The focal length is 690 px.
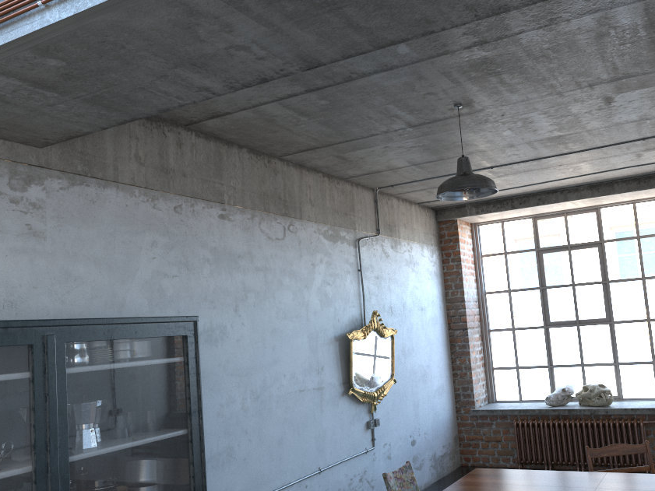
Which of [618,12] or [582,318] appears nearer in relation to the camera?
[618,12]

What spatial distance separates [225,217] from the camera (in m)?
6.03

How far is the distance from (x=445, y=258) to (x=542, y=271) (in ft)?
4.94

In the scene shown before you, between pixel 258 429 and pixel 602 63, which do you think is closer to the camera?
pixel 602 63

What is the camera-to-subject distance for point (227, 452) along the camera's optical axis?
565 centimetres

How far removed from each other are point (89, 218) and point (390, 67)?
90.7 inches

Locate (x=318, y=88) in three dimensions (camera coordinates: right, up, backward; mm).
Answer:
(-63, 1150, -5066)

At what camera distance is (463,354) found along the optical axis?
10.4 metres

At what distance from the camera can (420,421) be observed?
9.18 metres

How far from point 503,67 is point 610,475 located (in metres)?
3.13

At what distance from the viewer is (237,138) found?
6.18m

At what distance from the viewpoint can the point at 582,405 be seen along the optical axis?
381 inches

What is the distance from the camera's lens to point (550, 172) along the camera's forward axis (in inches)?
339

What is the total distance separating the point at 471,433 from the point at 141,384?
7187mm

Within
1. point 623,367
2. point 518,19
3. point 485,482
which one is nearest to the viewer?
point 518,19

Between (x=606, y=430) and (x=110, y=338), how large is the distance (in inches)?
292

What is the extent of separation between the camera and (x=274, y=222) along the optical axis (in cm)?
670

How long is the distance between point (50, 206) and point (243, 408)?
245cm

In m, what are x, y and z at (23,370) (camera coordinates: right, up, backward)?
(-1.53, -0.63, -3.47)

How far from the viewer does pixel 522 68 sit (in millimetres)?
4966

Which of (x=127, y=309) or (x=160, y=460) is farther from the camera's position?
(x=127, y=309)

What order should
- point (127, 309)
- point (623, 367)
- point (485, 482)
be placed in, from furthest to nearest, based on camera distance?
1. point (623, 367)
2. point (485, 482)
3. point (127, 309)

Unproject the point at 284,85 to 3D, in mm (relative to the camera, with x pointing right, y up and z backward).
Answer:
(-306, 1147, -4954)
